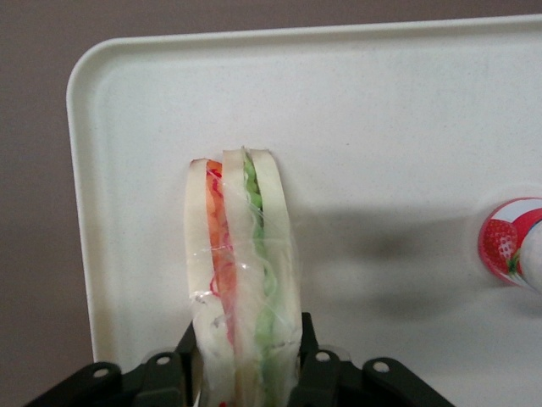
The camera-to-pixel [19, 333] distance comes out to 22.0 cm.
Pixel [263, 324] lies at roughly 11.5 cm from the camera.
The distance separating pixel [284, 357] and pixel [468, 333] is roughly 13.8 cm.
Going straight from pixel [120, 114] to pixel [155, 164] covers 3.6 cm.
